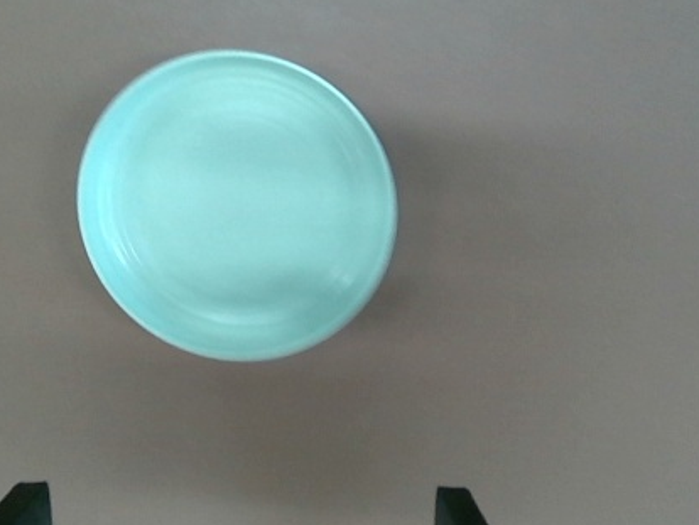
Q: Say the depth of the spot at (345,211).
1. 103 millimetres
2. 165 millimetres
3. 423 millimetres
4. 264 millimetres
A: 3
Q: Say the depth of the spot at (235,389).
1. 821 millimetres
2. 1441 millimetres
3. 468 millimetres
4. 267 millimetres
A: 3
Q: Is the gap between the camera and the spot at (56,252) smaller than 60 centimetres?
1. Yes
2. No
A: 1
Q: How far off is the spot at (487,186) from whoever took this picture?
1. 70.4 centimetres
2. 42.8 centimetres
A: 2
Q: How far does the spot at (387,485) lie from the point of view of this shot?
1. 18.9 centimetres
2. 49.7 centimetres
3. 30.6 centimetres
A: 2
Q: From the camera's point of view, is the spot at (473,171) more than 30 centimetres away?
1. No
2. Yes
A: 2
